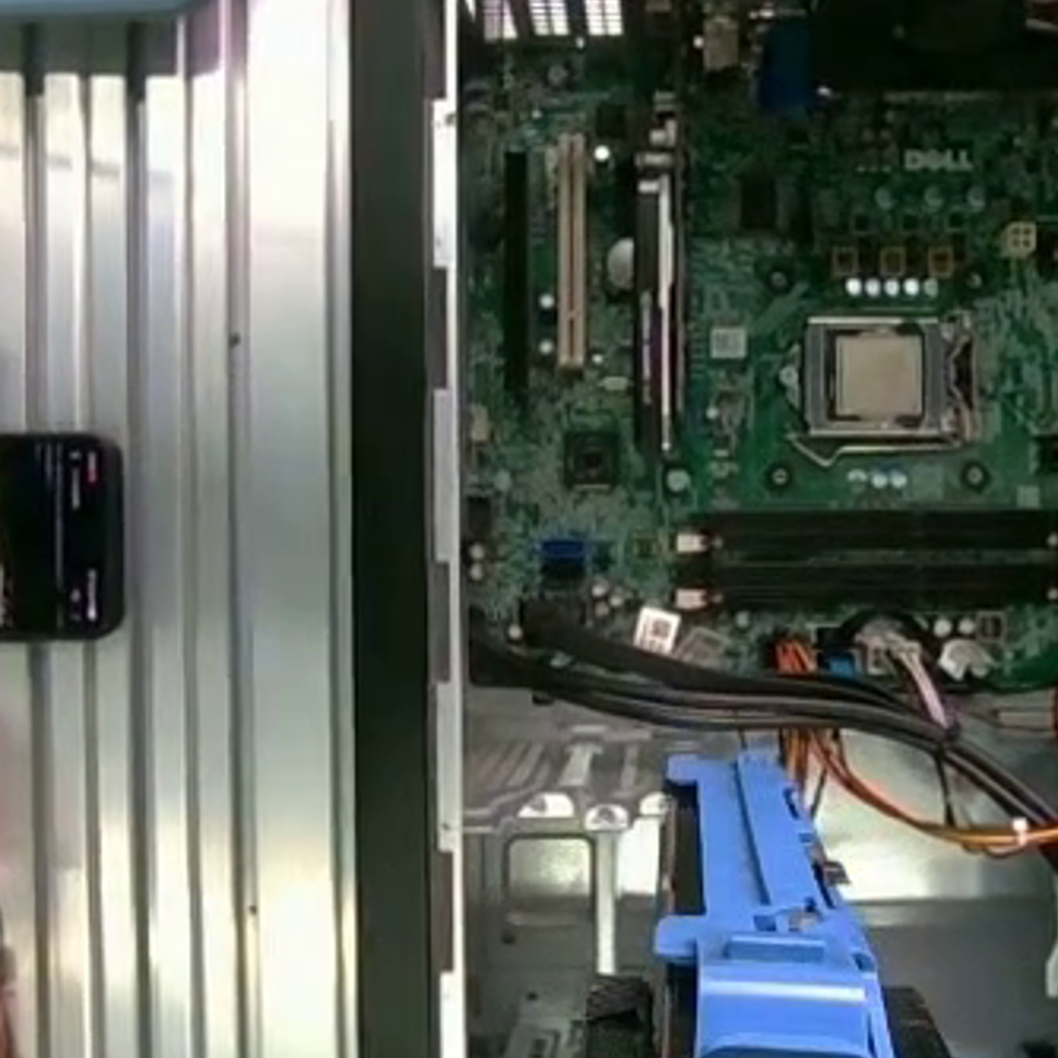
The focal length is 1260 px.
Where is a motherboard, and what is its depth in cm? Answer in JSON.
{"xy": [787, 337], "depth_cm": 47.7}
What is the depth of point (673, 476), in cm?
47.5
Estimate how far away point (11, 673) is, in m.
0.492
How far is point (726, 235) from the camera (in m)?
0.477
